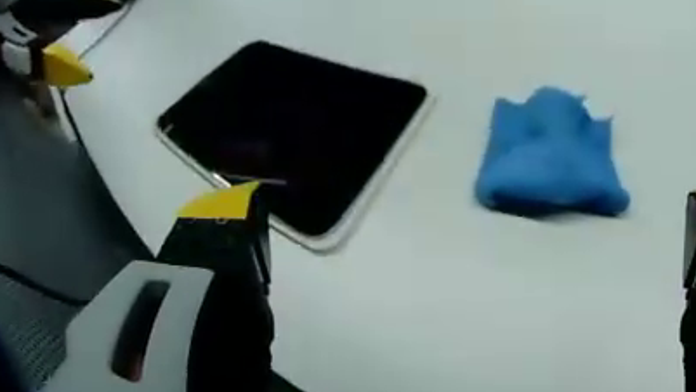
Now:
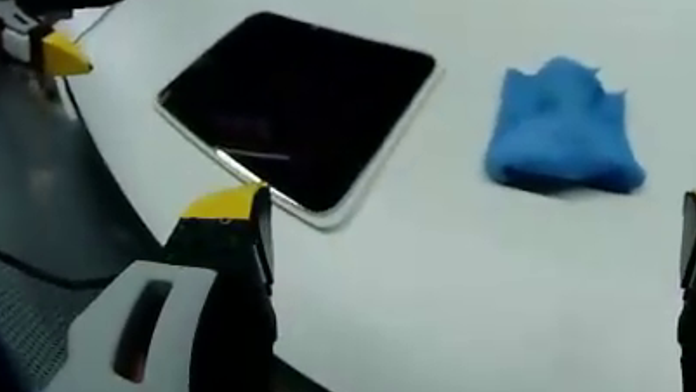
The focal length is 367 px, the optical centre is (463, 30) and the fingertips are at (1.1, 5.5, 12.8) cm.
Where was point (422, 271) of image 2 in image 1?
[416, 291]
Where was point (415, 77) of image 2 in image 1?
[408, 106]
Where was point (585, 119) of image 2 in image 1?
[573, 145]
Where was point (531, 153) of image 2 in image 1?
[521, 179]
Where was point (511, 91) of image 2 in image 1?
[500, 119]
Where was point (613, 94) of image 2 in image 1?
[600, 121]
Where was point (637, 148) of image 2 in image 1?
[623, 173]
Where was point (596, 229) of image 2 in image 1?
[585, 251]
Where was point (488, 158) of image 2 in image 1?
[478, 185]
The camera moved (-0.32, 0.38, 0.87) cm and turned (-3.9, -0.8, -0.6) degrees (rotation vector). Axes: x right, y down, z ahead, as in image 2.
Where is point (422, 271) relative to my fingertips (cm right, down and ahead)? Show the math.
Same point in image 1: (416, 291)
Lens distortion: too large to triangulate
Depth by eye: about 15.7 cm
Right of the camera: about -2.1 cm
Down from the camera: about 12.3 cm
From the fingertips = (right, down, depth) - fingertips = (-2.1, 12.3, 15.7) - (1.1, 5.5, 12.8) = (-3.2, 6.8, 2.9) cm
Between the fingers? no
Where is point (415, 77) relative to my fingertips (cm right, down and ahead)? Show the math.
Same point in image 1: (408, 106)
Lens distortion: small
With the camera's turn undone = (408, 106) rotated by (3.9, 0.8, 0.6) degrees = (413, 80)
Parallax in y = 80 - 77 = 3 px, too small to triangulate
Depth by eye: about 27.4 cm
Right of the camera = (x - centre x) * depth / focal length = (415 - 463) * 27.4 / 367 = -3.6 cm
Down from the camera = (y - centre y) * depth / focal length = (77 - 30) * 27.4 / 367 = 3.5 cm
From the fingertips = (right, down, depth) - fingertips = (-3.6, 3.5, 27.4) - (1.1, 5.5, 12.8) = (-4.7, -2.0, 14.6) cm
Between the fingers? no
